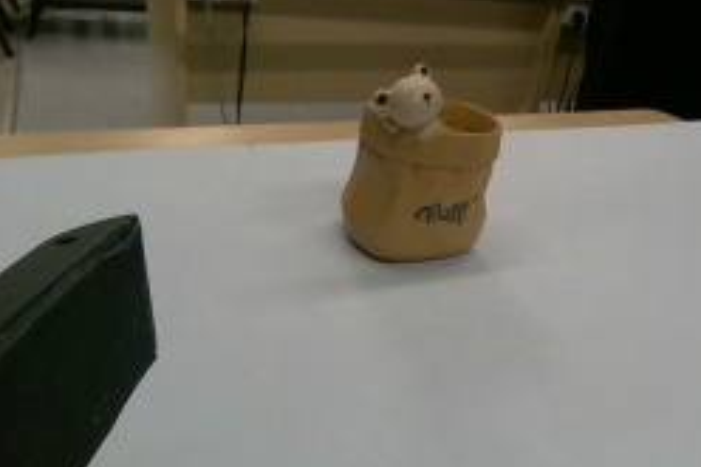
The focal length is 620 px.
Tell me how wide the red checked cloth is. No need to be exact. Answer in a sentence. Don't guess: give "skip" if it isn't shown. skip
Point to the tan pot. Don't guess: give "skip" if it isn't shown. (422, 191)
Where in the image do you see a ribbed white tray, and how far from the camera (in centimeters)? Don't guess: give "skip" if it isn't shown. skip
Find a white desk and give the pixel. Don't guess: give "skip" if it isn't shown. (428, 451)
